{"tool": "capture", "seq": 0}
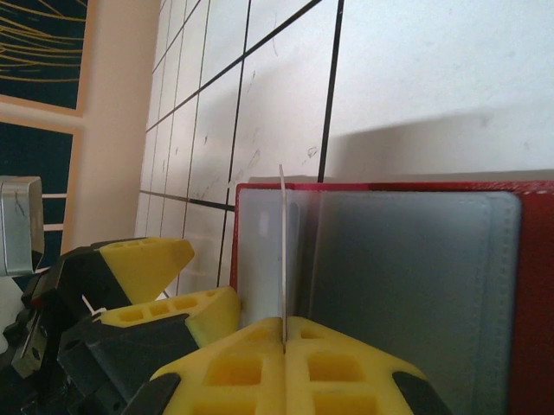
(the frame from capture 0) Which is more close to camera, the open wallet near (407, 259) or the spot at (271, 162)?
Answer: The open wallet near (407, 259).
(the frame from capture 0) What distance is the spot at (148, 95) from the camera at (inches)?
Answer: 24.6 in.
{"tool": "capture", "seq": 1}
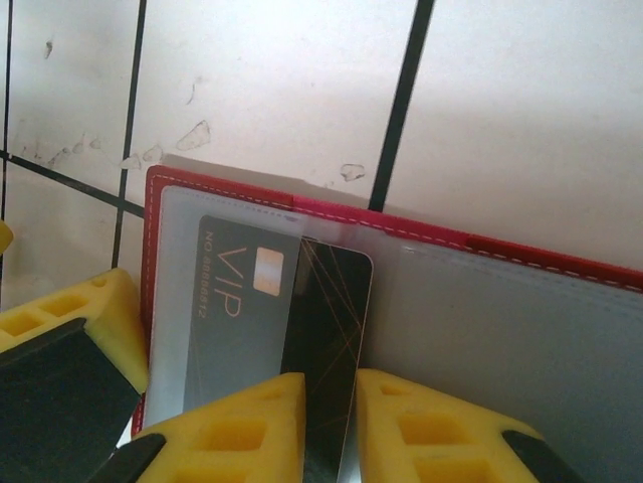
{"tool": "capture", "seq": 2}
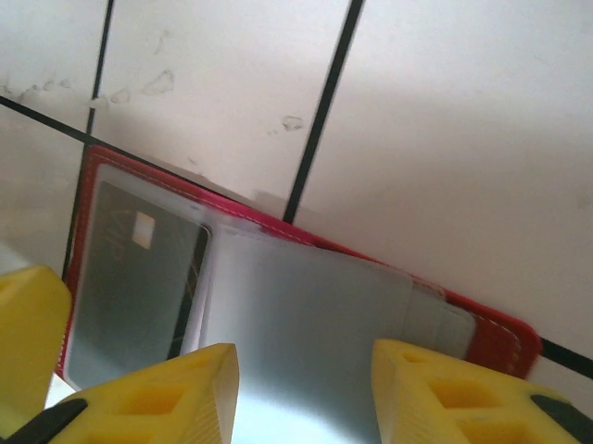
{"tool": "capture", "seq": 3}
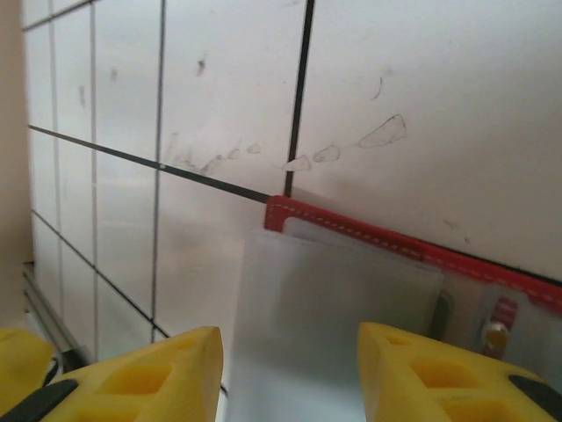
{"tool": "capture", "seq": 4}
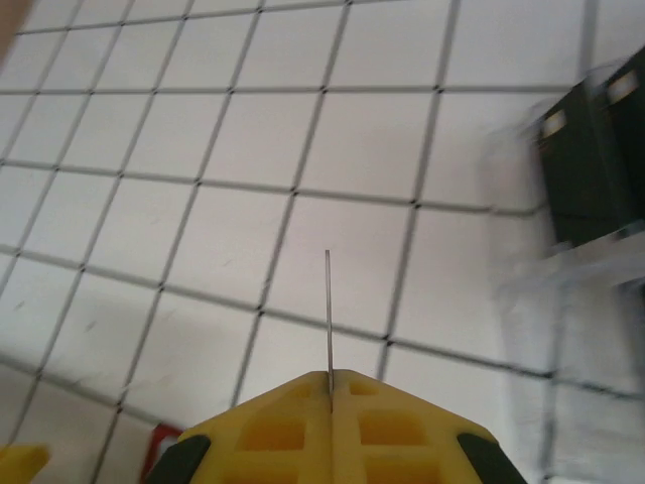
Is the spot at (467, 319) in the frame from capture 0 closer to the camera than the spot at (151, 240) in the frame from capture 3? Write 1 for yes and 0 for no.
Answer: 1
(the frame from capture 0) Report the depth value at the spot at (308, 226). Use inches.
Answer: 4.6 in.
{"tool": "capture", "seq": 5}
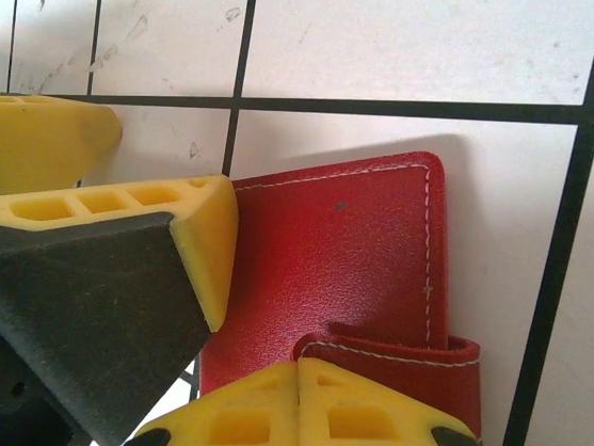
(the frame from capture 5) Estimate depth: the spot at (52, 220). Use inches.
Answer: 3.1 in.
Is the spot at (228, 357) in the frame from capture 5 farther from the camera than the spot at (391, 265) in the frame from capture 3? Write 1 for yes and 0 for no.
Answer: 1
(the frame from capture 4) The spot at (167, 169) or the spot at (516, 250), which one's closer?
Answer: The spot at (516, 250).
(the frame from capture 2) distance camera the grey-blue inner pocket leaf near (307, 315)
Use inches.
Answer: 4.0 in.
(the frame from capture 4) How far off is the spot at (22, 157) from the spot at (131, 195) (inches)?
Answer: 7.6 in.
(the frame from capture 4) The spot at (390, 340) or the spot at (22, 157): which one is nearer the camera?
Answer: The spot at (390, 340).
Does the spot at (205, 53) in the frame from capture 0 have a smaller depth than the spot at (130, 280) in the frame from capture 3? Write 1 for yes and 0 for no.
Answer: 0
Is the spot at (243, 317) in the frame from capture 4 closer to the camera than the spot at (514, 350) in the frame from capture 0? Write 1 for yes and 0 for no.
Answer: 0
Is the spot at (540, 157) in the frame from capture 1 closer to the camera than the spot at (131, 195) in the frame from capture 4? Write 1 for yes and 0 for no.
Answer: 1
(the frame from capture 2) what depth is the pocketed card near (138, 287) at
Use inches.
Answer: 5.0 in.
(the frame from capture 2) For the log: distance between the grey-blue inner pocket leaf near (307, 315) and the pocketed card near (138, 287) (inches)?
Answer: 2.5 in.
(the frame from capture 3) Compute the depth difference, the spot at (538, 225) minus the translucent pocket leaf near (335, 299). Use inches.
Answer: -1.2 in.
